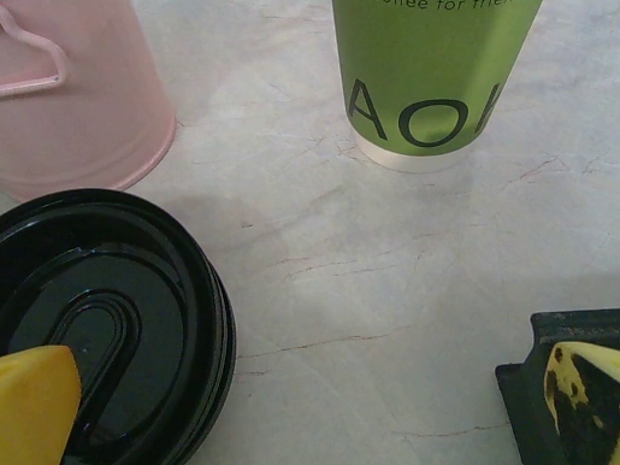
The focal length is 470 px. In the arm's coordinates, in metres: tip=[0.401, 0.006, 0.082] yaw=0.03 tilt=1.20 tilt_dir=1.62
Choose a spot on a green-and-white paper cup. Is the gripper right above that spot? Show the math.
Green-and-white paper cup: at (436, 5)
Spot straight below the gripper: (322, 458)
Error right in the image ≈ 0.040 m
Error up in the image ≈ 0.103 m
Image right, in the arm's axes = (cos(yaw), sin(yaw)) = (cos(0.03), sin(0.03)) = (1.000, 0.030)
Image up, in the arm's axes = (-sin(yaw), cos(yaw)) = (-0.030, 1.000)
Move = error right × image right + error up × image up = 0.040 × (1.000, 0.030) + 0.103 × (-0.030, 1.000) = (0.037, 0.104) m
New position = tip + move = (0.401, 0.006) + (0.037, 0.104) = (0.438, 0.110) m
Length of the move = √(0.037² + 0.104²) = 0.110 m
Lined up (within 0.02 m)? 0.110 ≥ 0.02, so no
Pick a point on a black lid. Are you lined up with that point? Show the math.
Black lid: at (94, 272)
Spot straight below the gripper: (322, 458)
Error right in the image ≈ -0.074 m
Error up in the image ≈ 0.048 m
Image right, in the arm's axes = (cos(yaw), sin(yaw)) = (cos(0.03), sin(0.03)) = (1.000, 0.030)
Image up, in the arm's axes = (-sin(yaw), cos(yaw)) = (-0.030, 1.000)
Move = error right × image right + error up × image up = -0.074 × (1.000, 0.030) + 0.048 × (-0.030, 1.000) = (-0.075, 0.046) m
New position = tip + move = (0.401, 0.006) + (-0.075, 0.046) = (0.326, 0.052) m
Length of the move = √((-0.075)² + 0.046²) = 0.088 m
Lined up (within 0.02 m)? 0.088 ≥ 0.02, so no
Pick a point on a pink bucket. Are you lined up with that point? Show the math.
Pink bucket: at (40, 74)
Spot straight below the gripper: (322, 458)
Error right in the image ≈ -0.095 m
Error up in the image ≈ 0.106 m
Image right, in the arm's axes = (cos(yaw), sin(yaw)) = (cos(0.03), sin(0.03)) = (1.000, 0.030)
Image up, in the arm's axes = (-sin(yaw), cos(yaw)) = (-0.030, 1.000)
Move = error right × image right + error up × image up = -0.095 × (1.000, 0.030) + 0.106 × (-0.030, 1.000) = (-0.098, 0.103) m
New position = tip + move = (0.401, 0.006) + (-0.098, 0.103) = (0.303, 0.109) m
Length of the move = √((-0.098)² + 0.103²) = 0.142 m
Lined up (within 0.02 m)? 0.142 ≥ 0.02, so no
